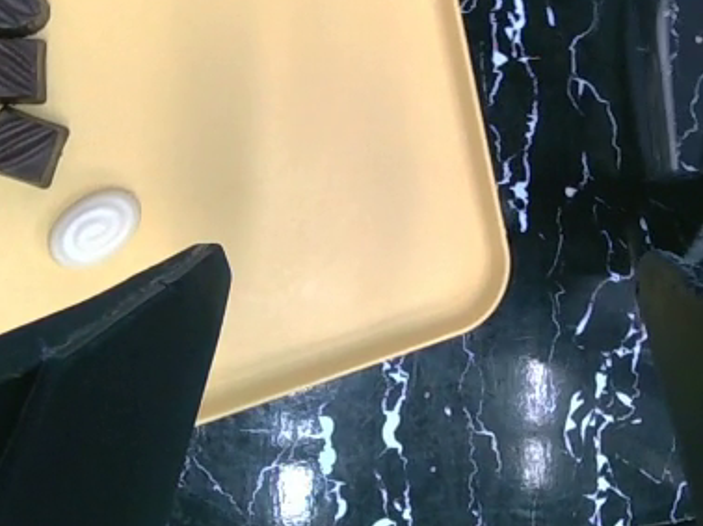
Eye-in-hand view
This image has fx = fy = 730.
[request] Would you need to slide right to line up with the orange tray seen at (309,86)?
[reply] No
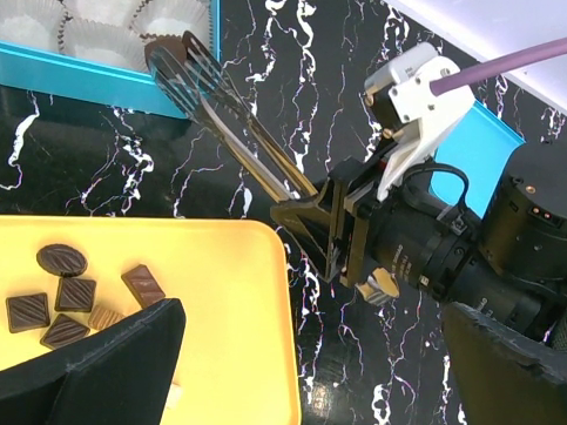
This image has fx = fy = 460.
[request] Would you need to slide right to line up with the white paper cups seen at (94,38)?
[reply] No
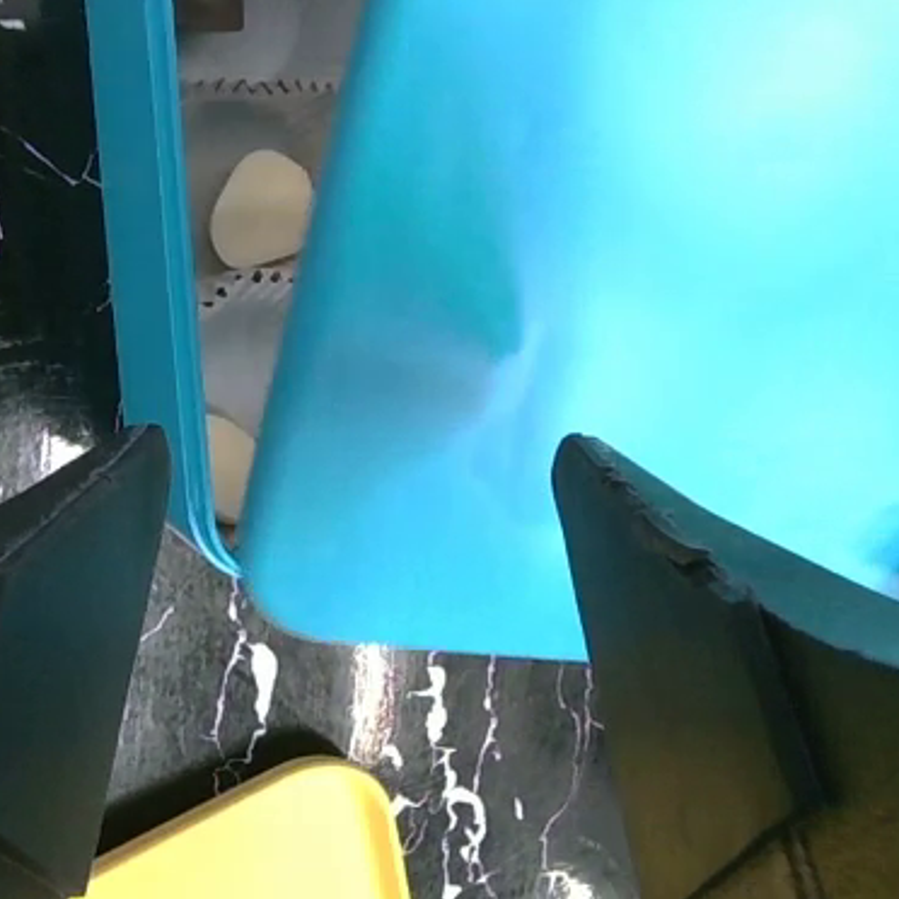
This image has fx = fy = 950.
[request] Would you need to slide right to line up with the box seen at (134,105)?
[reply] No
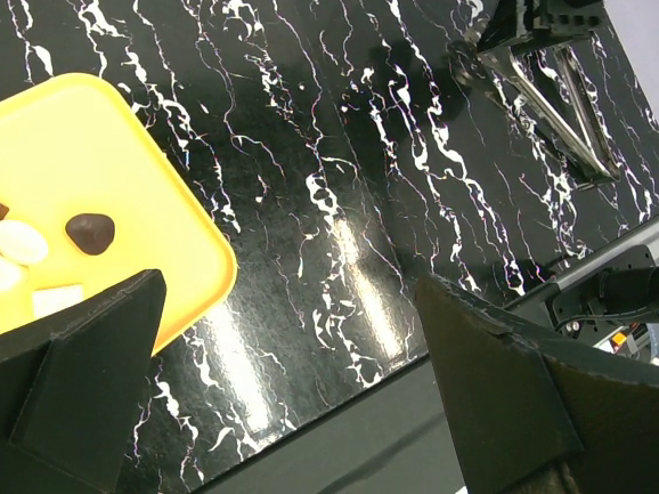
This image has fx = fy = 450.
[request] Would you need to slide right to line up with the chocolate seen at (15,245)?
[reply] No
